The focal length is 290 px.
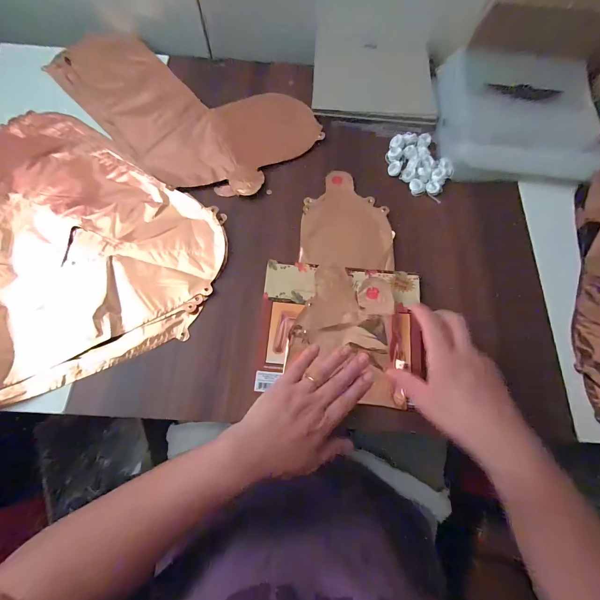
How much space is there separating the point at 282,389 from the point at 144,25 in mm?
713

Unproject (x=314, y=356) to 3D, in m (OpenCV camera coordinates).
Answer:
(0.016, 0.065, 0.335)

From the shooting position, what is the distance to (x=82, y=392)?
1.068 ft

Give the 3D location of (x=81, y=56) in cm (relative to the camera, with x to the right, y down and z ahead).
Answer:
(-37.8, -42.0, 50.5)

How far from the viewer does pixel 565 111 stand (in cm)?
45.2

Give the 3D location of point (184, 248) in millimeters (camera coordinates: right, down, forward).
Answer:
(-150, -67, 380)

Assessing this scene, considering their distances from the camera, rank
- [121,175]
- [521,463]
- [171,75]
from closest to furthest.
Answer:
1. [521,463]
2. [121,175]
3. [171,75]

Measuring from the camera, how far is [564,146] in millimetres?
432

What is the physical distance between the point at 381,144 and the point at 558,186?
0.26 metres

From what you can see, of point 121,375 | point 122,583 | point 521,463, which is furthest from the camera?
point 121,375

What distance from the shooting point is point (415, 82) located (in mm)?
512

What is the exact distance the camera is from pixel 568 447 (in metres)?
0.33

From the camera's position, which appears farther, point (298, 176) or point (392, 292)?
point (298, 176)

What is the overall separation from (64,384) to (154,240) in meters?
0.19

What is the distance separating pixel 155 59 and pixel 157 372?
0.55 meters

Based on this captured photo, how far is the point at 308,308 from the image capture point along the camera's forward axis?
0.36 meters

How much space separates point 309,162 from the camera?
1.429ft

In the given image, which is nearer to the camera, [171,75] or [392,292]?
[392,292]

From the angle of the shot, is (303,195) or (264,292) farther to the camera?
(303,195)

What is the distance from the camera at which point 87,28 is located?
55.7cm

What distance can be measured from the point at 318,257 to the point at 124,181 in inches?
11.59

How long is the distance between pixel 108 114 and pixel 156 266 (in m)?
0.29

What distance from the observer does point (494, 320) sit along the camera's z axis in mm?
356
